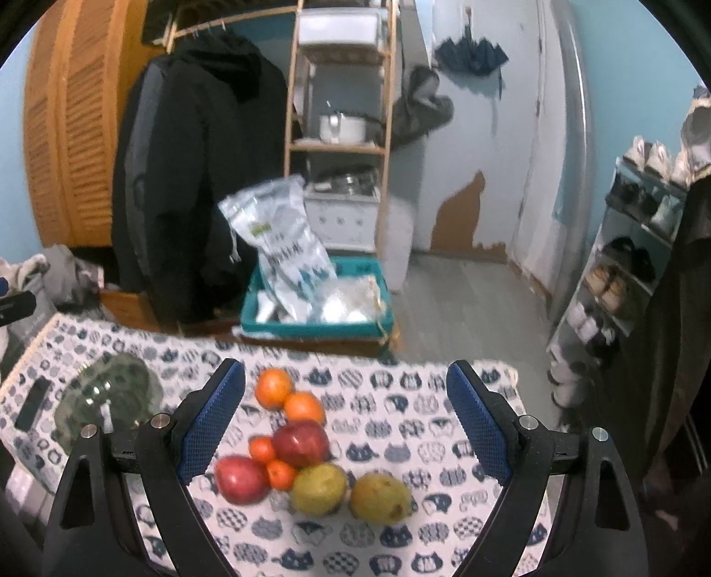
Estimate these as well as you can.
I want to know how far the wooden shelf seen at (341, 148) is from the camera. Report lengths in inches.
Maybe 28.7 in.

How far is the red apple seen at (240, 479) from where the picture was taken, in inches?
Estimated at 9.9 in.

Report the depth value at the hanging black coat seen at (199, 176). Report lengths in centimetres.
57.0 cm, roughly.

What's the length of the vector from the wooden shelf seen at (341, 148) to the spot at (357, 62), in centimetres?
roughly 40.7 cm

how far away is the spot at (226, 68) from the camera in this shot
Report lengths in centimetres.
The camera is 52.7 cm from the spot at (226, 68).

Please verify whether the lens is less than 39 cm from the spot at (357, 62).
no

